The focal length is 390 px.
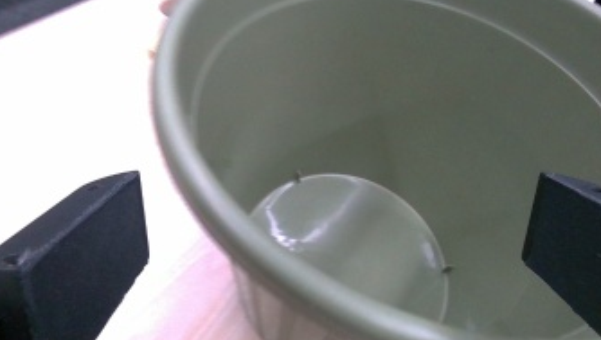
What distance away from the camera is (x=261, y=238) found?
107mm

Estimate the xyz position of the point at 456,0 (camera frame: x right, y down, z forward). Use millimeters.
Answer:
(87, -95, 215)

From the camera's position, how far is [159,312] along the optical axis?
0.27 metres

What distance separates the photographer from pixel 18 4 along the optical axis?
1.50 meters

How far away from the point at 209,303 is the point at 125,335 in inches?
2.25

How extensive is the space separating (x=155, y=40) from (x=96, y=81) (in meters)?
0.09

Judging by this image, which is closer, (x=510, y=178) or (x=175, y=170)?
(x=175, y=170)

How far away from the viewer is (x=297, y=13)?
21.2cm

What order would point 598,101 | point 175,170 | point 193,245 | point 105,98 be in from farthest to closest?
1. point 105,98
2. point 193,245
3. point 598,101
4. point 175,170

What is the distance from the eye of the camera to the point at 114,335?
0.26 metres

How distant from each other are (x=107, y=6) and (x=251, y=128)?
366 millimetres

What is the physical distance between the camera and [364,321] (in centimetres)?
9.7

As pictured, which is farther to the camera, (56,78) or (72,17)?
(72,17)

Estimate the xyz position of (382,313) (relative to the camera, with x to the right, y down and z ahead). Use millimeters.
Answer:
(20, 36, 98)

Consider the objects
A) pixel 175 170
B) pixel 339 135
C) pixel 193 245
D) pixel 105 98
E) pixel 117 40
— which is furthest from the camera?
pixel 117 40

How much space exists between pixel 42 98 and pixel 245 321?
28.9 centimetres

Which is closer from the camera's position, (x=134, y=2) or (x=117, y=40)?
(x=117, y=40)

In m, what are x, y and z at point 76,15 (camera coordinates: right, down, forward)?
(-0.262, -0.181, 0.449)

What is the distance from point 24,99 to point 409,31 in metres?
0.36

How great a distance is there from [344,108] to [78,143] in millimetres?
246

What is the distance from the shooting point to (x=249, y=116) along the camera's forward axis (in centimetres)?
21.6

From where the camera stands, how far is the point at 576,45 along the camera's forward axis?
7.57 inches

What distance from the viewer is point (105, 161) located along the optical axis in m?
0.34
